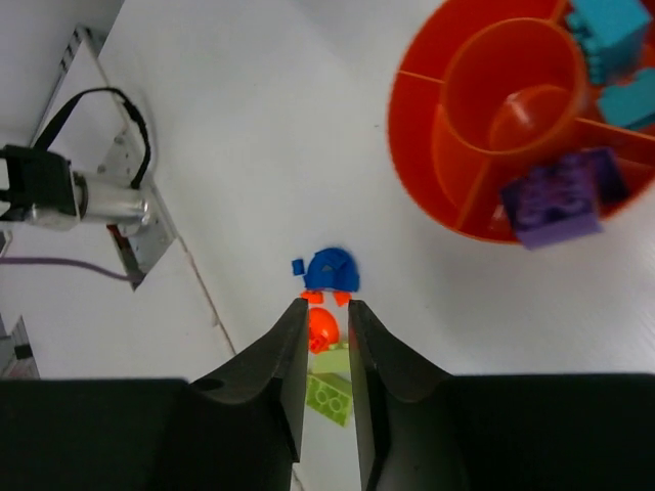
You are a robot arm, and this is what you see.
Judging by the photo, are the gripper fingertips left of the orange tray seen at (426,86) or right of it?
Left.
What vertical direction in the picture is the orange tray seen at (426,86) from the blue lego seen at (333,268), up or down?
Up.
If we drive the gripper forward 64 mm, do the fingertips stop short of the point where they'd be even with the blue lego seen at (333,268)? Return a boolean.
True
